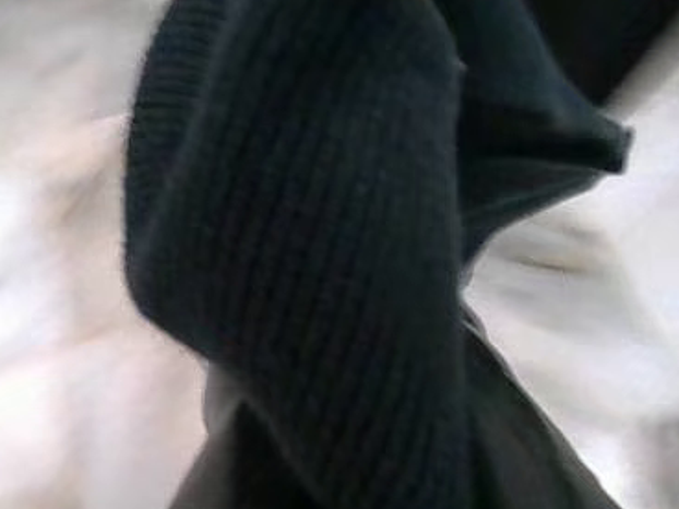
* **estimated depth of the point at <635, 342>:** 900 mm.
* **estimated depth of the point at <93, 410>:** 778 mm.
* **estimated depth of the point at <63, 174>:** 921 mm.
* **estimated depth of the point at <646, 463>:** 841 mm.
* **estimated depth of the point at <574, 364>:** 876 mm.
* **estimated depth of the point at <643, 480>:** 833 mm.
* **the point at <534, 423> depth value:** 66 mm.
